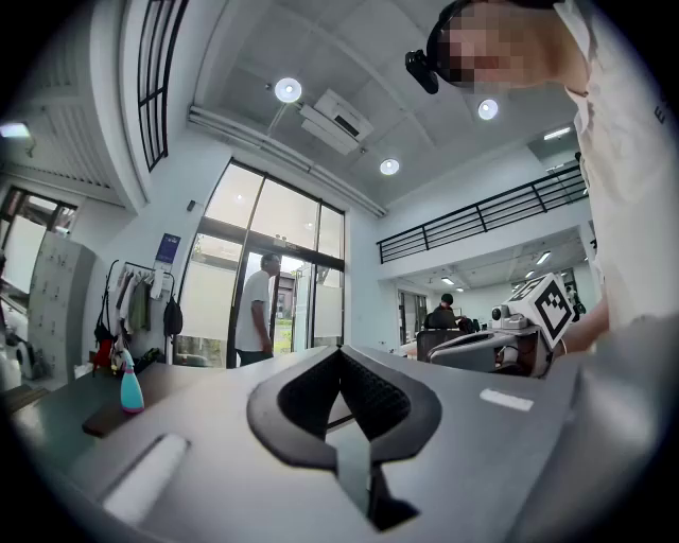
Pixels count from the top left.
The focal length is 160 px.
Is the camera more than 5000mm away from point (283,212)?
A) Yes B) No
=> B) No
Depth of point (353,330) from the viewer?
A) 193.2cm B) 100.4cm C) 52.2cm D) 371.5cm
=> D) 371.5cm
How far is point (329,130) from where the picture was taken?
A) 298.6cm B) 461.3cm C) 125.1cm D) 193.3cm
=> A) 298.6cm
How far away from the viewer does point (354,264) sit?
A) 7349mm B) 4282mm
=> B) 4282mm
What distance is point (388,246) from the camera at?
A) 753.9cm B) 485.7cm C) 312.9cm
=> B) 485.7cm
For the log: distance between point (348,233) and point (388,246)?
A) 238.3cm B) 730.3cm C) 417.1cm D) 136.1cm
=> D) 136.1cm
